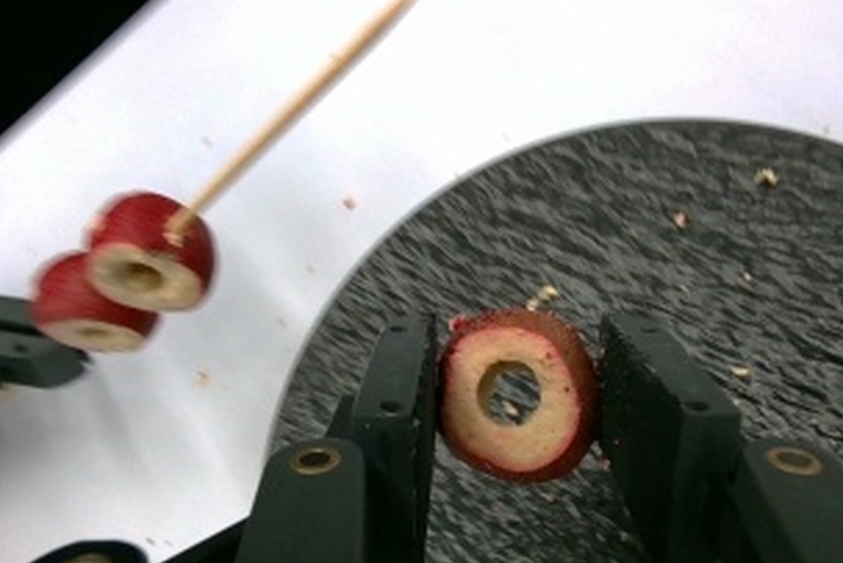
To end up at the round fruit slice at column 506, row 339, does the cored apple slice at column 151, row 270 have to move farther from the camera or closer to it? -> closer
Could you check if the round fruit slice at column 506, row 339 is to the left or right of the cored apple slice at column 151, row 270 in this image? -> right
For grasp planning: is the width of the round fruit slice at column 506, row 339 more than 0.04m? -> No.
